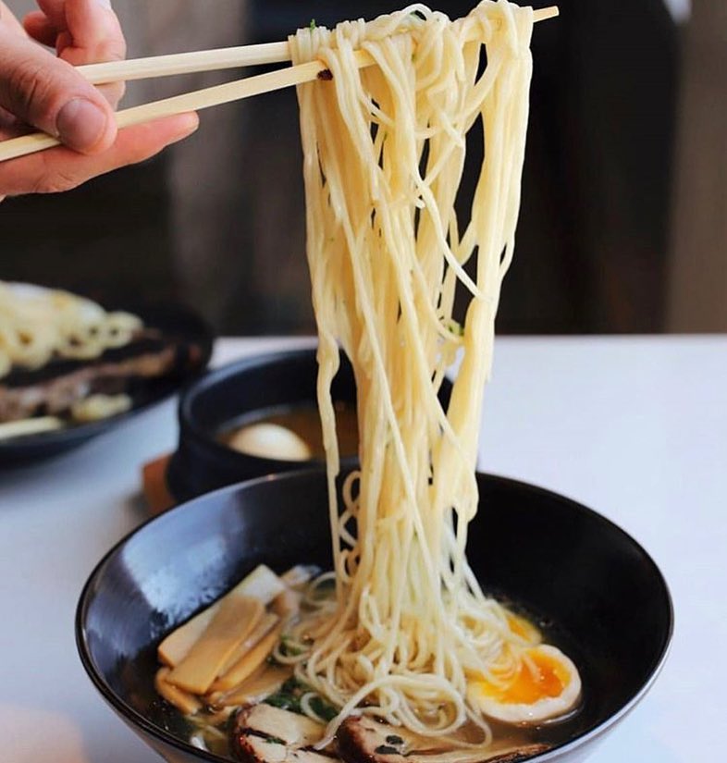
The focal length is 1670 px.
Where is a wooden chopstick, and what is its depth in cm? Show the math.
Pixel: (209, 61)
Opposite edges: (83, 76), (557, 13)
Size in pixels = √((557 - 83)² + (76 - 13)²) = 478 px
Physical size ≈ 16.4 cm
Depth = focal length · physical size / size in pixels = 1670 · 16.4 / 478 = 57.3 cm
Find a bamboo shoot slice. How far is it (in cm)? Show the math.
Pixel: (202, 620)
Opposite edges: (159, 656), (275, 573)
Size in pixels = √((275 - 159)² + (656 - 573)²) = 143 px
Physical size ≈ 5.5 cm
Depth = focal length · physical size / size in pixels = 1670 · 5.5 / 143 = 64.2 cm
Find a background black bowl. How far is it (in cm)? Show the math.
Pixel: (241, 400)
Opposite edges: (166, 470), (447, 381)
Size in pixels = √((447 - 166)² + (470 - 381)²) = 295 px
Physical size ≈ 14.1 cm
Depth = focal length · physical size / size in pixels = 1670 · 14.1 / 295 = 79.8 cm
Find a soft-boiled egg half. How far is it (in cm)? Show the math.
Pixel: (529, 688)
Opposite edges: (472, 703), (578, 675)
Size in pixels = √((578 - 472)² + (703 - 675)²) = 110 px
Physical size ≈ 4.0 cm
Depth = focal length · physical size / size in pixels = 1670 · 4.0 / 110 = 60.7 cm
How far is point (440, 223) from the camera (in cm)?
60.0
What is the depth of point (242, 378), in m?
0.813
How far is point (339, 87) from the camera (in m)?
0.579
